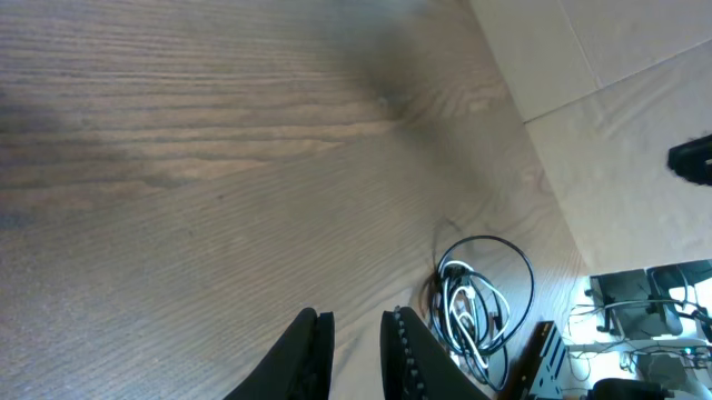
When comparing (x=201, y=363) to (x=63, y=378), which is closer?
(x=63, y=378)

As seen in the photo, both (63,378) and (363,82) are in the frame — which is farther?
(363,82)

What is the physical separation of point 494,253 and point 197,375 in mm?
469

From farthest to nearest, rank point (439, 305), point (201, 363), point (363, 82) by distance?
point (363, 82), point (439, 305), point (201, 363)

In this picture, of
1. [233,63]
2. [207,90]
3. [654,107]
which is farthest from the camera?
[654,107]

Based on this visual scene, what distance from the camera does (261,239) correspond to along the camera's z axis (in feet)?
0.99

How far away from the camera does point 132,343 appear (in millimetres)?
219

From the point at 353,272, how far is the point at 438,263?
5.86 inches

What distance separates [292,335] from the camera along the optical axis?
0.08 meters

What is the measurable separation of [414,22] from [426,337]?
0.65 meters

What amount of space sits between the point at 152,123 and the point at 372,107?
269 mm

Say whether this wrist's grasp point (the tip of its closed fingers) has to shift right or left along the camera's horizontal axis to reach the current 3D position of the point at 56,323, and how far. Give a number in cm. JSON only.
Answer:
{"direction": "left", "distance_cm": 16.7}

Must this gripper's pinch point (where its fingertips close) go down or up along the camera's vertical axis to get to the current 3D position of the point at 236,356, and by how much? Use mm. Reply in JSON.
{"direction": "down", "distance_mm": 79}

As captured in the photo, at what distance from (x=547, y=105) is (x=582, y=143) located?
0.12 metres

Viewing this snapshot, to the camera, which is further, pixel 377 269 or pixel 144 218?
pixel 377 269

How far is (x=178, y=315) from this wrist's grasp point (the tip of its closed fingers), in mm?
194

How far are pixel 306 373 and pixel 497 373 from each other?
0.49 metres

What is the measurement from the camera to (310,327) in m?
0.08

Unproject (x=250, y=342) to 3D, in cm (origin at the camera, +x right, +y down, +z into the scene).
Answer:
(-8.1, 10.6, 26.9)

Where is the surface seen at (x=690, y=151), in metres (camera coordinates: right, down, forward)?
(0.224, -0.033, 0.242)

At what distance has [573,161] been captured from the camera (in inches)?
33.14

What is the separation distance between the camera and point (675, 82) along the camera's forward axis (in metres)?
0.69

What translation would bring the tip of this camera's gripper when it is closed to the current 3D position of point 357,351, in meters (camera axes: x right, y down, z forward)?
(0.000, 0.107, 0.240)

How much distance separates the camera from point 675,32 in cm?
67.5

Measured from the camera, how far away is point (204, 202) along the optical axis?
27.6 centimetres

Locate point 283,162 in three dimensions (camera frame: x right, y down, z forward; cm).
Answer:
(-7.1, -3.5, 34.0)

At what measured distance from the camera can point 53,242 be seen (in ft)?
0.68
